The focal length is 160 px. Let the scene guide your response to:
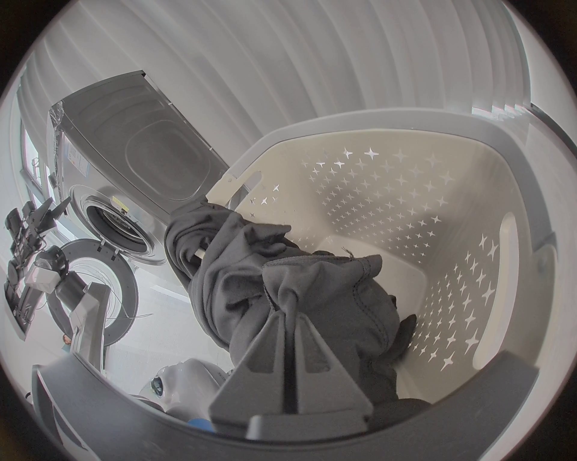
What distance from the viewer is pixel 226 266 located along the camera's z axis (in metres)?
0.13

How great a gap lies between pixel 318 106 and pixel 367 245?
0.52 m

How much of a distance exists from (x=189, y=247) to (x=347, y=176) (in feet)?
0.88

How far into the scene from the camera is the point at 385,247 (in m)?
0.36

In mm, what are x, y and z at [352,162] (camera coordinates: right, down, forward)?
(100, -106, 224)

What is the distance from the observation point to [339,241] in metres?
0.47

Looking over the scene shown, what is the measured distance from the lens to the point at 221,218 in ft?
0.68

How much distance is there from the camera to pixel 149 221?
32.8cm

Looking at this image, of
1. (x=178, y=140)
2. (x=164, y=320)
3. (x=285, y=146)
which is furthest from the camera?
(x=164, y=320)

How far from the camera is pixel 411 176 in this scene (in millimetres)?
167

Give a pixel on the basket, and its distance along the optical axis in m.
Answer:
[420,198], 0.181 m

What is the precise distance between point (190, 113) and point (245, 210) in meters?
0.53

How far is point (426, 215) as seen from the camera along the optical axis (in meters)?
0.19

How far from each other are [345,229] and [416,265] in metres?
0.21

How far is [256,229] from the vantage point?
0.15m

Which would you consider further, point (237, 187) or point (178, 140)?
point (178, 140)

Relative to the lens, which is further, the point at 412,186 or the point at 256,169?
the point at 256,169

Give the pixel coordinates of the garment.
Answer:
(289, 283)

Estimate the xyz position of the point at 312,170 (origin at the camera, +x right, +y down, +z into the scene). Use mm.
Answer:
(49, -120, 302)
